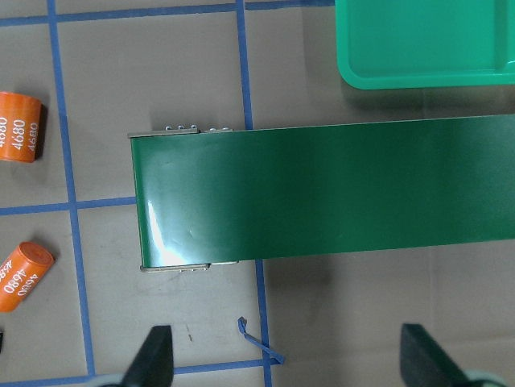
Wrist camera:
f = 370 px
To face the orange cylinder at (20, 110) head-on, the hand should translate 29.7cm to the left and 12.7cm up.
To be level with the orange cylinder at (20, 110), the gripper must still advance 29.6cm.
